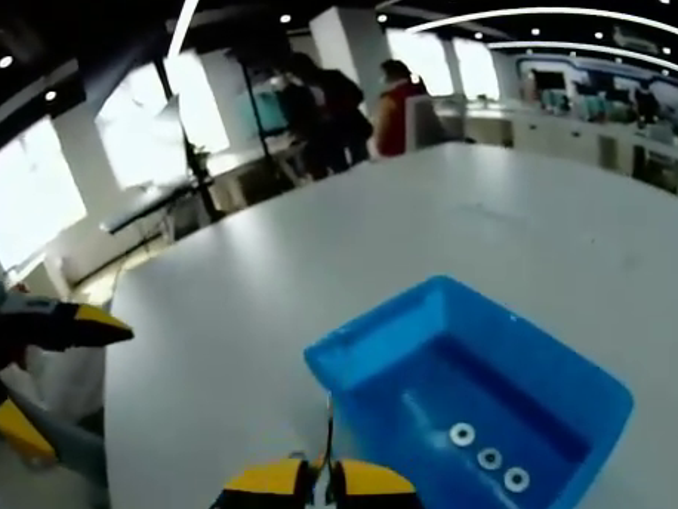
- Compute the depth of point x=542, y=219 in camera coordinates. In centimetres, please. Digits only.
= 41.3
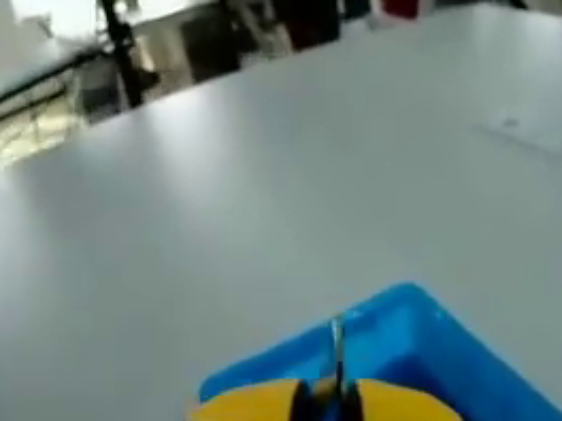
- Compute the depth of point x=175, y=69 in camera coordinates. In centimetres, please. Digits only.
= 282.7
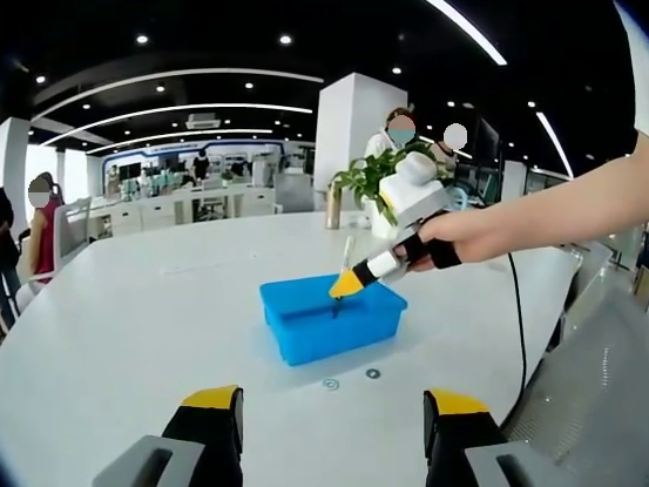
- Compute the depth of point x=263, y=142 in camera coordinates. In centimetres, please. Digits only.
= 488.3
